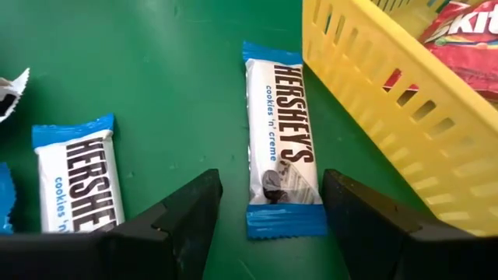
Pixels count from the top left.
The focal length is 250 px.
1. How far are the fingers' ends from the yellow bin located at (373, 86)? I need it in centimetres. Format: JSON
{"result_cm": 5.7}
